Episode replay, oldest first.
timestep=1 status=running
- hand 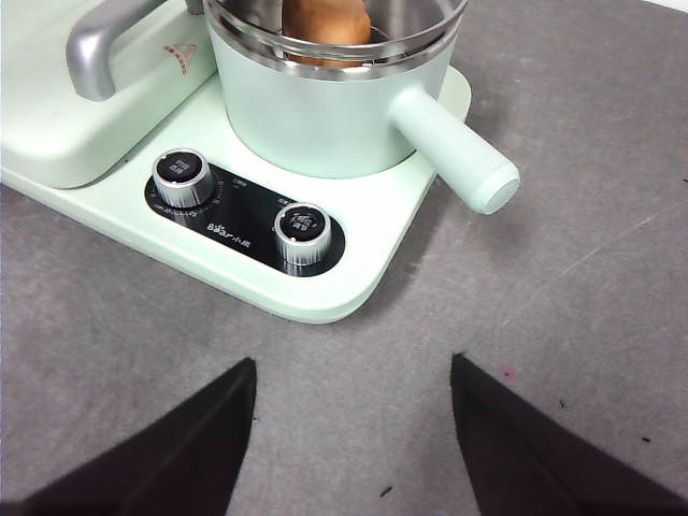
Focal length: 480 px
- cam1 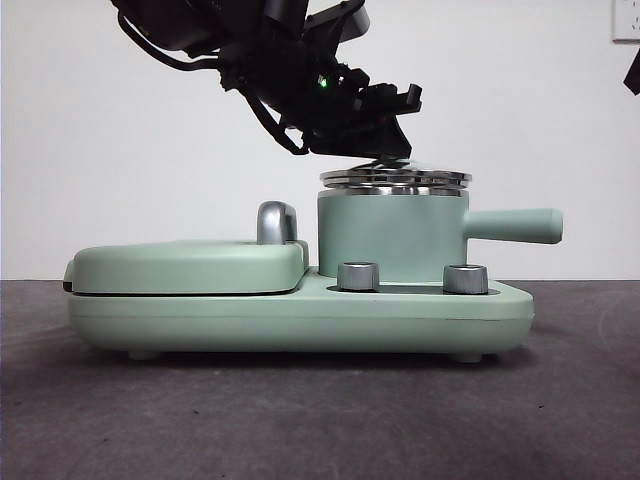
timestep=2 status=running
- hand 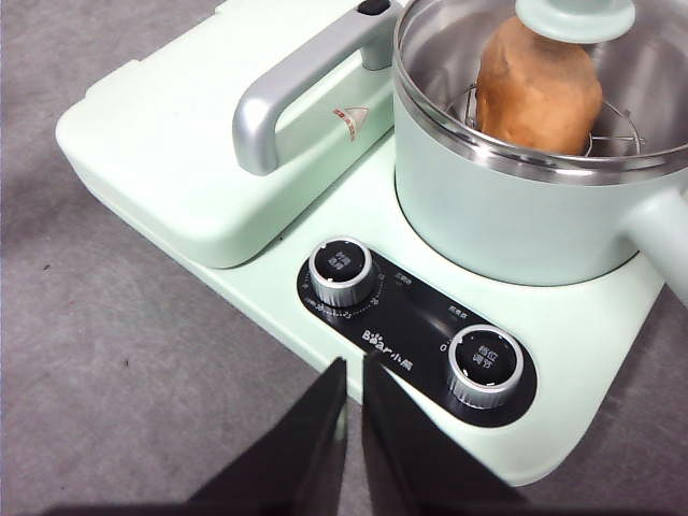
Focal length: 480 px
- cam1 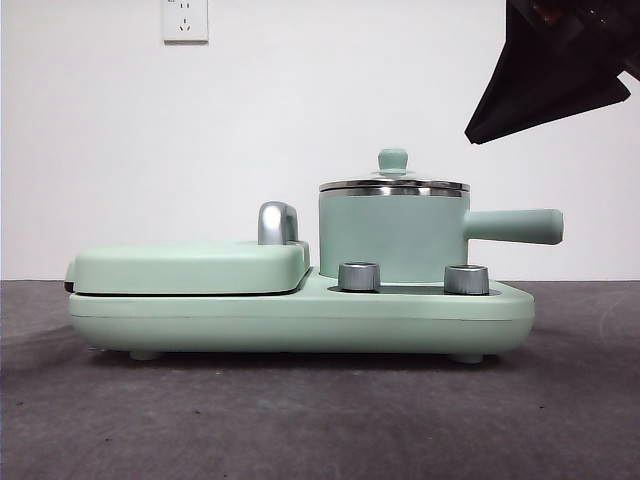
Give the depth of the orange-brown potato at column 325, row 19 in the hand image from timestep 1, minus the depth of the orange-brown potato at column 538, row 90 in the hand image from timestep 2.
6.8 centimeters
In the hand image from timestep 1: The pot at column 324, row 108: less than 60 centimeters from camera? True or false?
true
